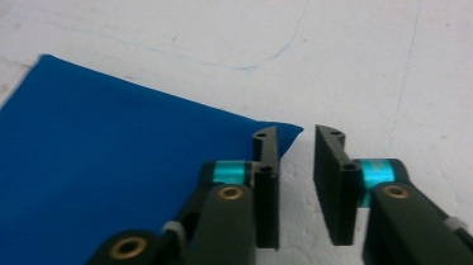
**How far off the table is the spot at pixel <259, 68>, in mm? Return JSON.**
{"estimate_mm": 0}

